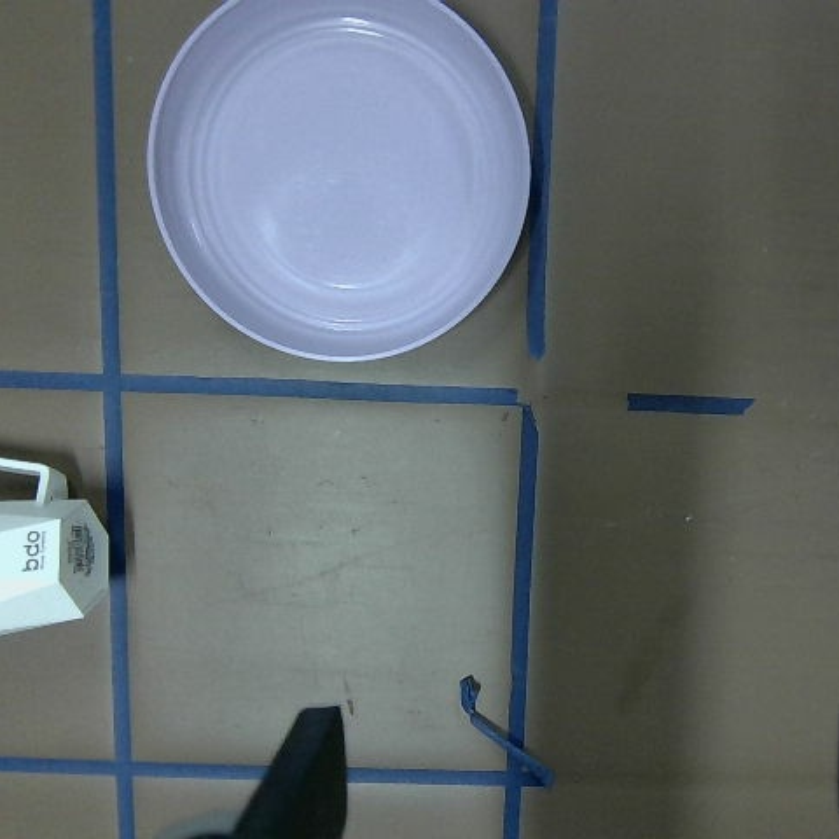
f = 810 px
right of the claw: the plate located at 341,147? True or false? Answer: false
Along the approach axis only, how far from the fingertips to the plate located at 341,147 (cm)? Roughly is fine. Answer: 30 cm
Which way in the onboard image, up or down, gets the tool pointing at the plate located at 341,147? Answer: up
